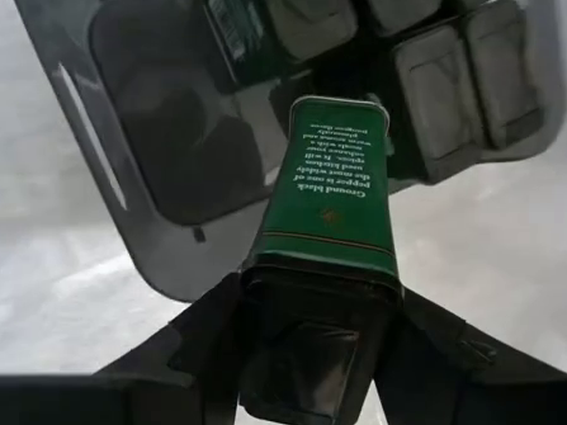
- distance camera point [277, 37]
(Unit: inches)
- Around 6 inches.
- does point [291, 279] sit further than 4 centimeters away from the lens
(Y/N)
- Y.
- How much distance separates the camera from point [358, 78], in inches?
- Around 6 inches.
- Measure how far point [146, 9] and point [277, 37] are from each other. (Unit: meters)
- Around 0.09 meters.
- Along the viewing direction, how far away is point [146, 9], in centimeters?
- Around 20 centimeters.
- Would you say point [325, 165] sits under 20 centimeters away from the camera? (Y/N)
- Y.
